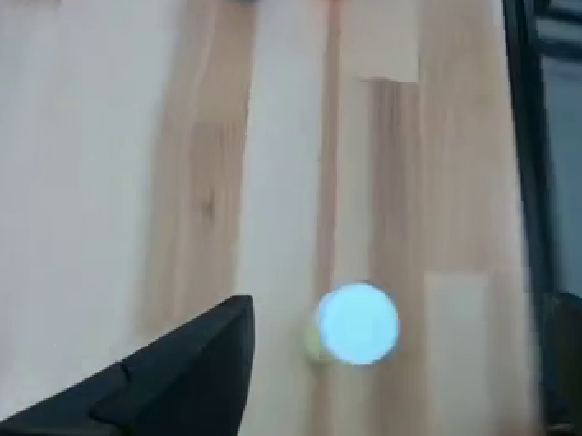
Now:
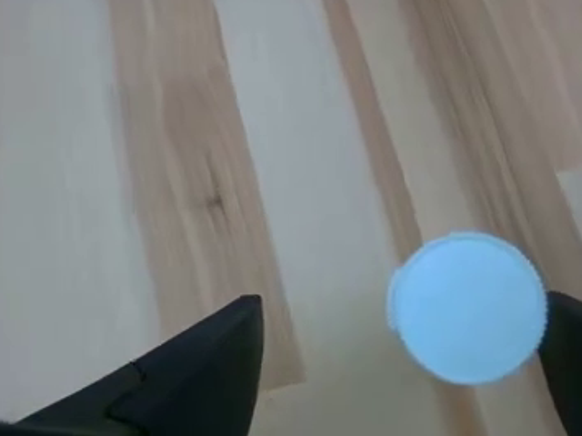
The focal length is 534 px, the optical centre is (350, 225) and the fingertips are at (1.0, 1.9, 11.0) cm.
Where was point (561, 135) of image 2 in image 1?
[435, 249]
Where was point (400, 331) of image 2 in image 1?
[323, 328]
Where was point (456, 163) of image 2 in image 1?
[370, 241]
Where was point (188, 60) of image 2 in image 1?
[220, 107]
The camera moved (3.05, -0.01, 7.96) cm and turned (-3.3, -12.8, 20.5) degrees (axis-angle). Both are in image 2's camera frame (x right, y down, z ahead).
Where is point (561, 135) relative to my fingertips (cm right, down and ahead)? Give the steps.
Match in image 1: (435, 249)
Lens distortion: small
With the camera's turn undone = (435, 249) rotated by (3.3, 12.8, -20.5) degrees = (559, 164)
Shift in y = 164 − 135 = 29 px
Pixels from centre = 164 − 225 = -61 px
Depth = (focal length × move down − pixels from centre × move ahead) / shift = (534 × (-0.01) − (-61) × 7.96) / 29 = (-5.34 − (-485.56)) / 29 = 480.22 / 29 = 16.6 cm
Right of the camera = (x − centre x) × depth / focal length = (561 − 350) × 16.6 / 534 = 6.6 cm
Down from the camera = (y − centre y) × depth / focal length = (135 − 225) × 16.6 / 534 = -2.8 cm
From the fingertips = (right, down, depth) − fingertips = (6.6, -2.8, 16.6) − (1.0, 1.9, 11.0) = (5.6, -4.7, 5.6) cm
Is that point where the fingertips would close? no
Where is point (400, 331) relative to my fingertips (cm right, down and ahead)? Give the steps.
Match in image 1: (323, 328)
Lens distortion: small
With the camera's turn undone = (323, 328) rotated by (3.3, 12.8, -20.5) degrees = (474, 280)
Shift in x = 474 − 400 = 74 px
Pixels from centre = 474 − 350 = 124 px
Depth = (focal length × move right − pixels from centre × move ahead) / shift = (534 × 3.05 − 124 × 7.96) / 74 = (1628.7 − 987.04) / 74 = 641.66 / 74 = 8.7 cm
Right of the camera = (x − centre x) × depth / focal length = (400 − 350) × 8.7 / 534 = 0.8 cm
Down from the camera = (y − centre y) × depth / focal length = (331 − 225) × 8.7 / 534 = 1.7 cm
From the fingertips = (right, down, depth) − fingertips = (0.8, 1.7, 8.7) − (1.0, 1.9, 11.0) = (-0.2, -0.2, -2.3) cm
Is that point where the fingertips would close? yes
